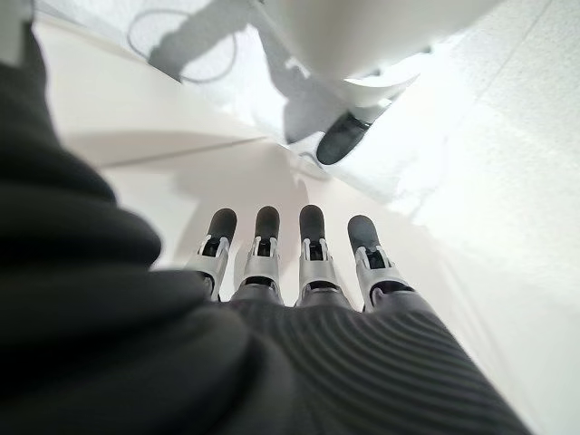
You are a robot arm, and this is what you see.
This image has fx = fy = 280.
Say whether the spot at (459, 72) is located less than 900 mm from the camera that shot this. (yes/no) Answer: yes
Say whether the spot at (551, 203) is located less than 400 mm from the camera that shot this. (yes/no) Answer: no
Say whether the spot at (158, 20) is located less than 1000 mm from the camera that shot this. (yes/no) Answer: yes
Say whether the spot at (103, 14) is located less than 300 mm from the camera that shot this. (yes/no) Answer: no
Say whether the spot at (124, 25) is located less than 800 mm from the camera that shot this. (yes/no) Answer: yes
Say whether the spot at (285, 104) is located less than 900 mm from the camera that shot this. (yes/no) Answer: yes
